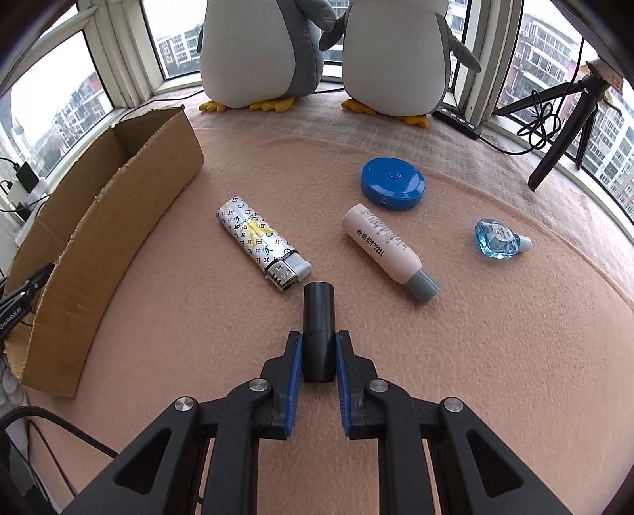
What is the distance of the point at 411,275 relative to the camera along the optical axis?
5.04 inches

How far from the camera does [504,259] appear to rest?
0.481 feet

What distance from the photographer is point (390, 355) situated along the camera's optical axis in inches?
4.88

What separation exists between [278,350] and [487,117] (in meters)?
0.376

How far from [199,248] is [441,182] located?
0.200 meters

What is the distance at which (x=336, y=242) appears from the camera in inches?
6.17

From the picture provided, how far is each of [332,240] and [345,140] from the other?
4.87 inches

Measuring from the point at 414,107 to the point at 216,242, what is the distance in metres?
0.244

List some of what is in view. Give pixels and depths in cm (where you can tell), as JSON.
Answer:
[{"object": "patterned lighter", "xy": [259, 244], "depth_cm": 14.6}, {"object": "round blue tape measure", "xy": [392, 181], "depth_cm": 16.3}, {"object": "black cylinder", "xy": [317, 317], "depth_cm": 12.1}, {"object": "black tripod", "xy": [565, 132]}, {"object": "box", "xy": [119, 198], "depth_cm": 12.1}, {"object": "grey cap", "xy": [423, 287], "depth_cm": 12.6}]

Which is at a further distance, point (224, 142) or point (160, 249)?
point (224, 142)

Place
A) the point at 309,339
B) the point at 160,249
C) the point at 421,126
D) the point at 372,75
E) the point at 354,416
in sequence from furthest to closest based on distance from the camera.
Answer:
the point at 421,126, the point at 372,75, the point at 160,249, the point at 309,339, the point at 354,416

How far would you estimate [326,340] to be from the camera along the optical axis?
115 mm

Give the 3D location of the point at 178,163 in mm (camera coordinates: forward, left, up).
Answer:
(165, 118, 94)

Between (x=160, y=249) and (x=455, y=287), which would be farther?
(x=160, y=249)

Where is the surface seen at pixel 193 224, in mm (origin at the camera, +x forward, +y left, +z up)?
(170, 97, 39)

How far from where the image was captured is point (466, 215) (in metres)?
0.165

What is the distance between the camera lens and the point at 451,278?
142 mm

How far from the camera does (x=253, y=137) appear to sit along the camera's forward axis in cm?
21.9
